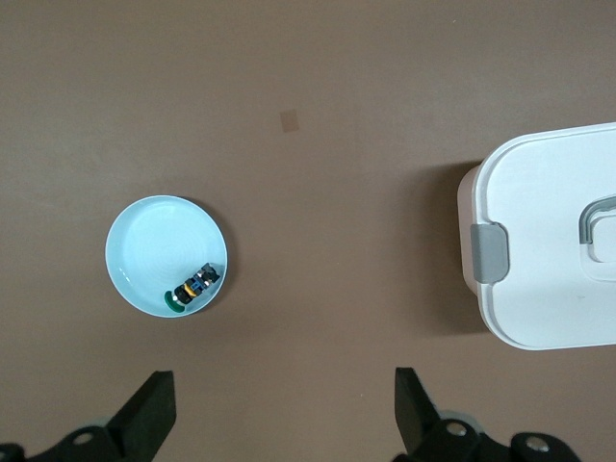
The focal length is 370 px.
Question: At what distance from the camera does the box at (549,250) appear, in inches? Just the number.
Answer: 15.5

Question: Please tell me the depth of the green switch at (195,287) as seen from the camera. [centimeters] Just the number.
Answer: 53.6

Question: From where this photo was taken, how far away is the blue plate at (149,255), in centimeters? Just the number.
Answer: 57.2

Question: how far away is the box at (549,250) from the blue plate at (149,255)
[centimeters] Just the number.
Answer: 53.2

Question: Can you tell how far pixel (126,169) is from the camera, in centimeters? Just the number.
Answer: 56.0

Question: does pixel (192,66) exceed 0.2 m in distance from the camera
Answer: yes

